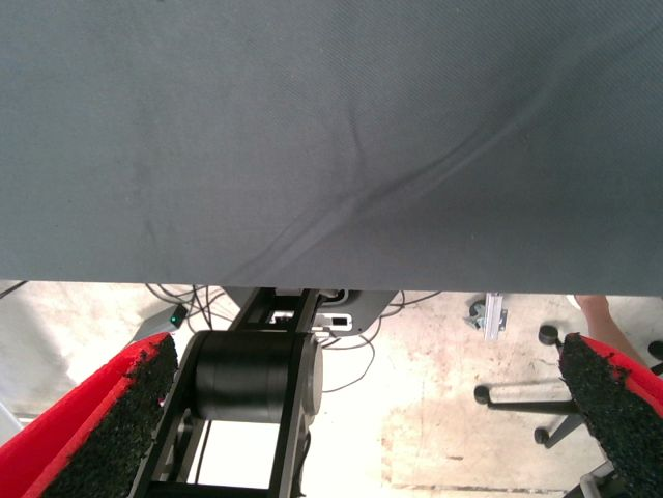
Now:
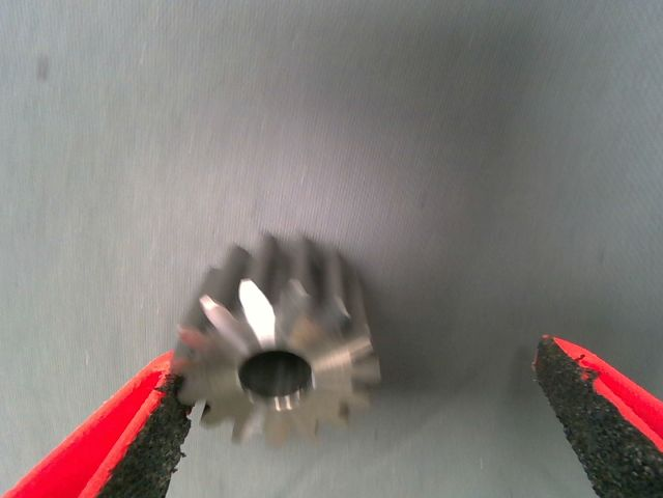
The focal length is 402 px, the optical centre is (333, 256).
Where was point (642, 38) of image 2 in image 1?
out of view
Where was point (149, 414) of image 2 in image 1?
on the gripper
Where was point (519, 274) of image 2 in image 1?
out of view
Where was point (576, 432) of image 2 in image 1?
on the gripper
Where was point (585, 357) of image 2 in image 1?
on the gripper
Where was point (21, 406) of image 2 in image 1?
out of view
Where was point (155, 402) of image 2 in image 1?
on the gripper
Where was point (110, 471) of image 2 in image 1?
on the gripper
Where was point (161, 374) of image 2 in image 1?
on the gripper
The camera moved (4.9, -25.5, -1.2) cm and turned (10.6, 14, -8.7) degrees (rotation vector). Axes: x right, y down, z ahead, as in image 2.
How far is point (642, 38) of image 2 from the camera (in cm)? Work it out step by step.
Match in image 1: out of view, so can't triangulate
Depth: about 8.0 cm
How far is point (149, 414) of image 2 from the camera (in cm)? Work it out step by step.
Match in image 1: it moves with the camera, so can't triangulate
Depth: about 7.3 cm
